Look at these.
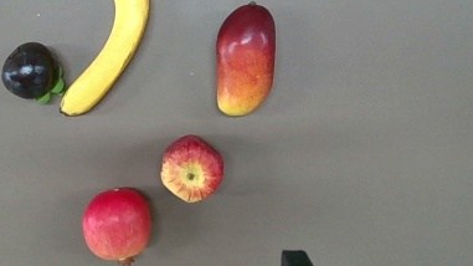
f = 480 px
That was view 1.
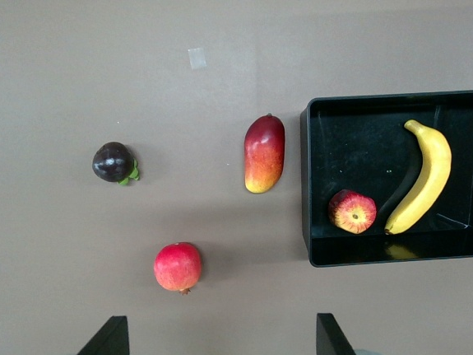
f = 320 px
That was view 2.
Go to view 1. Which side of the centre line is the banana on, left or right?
left
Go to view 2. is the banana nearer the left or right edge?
right
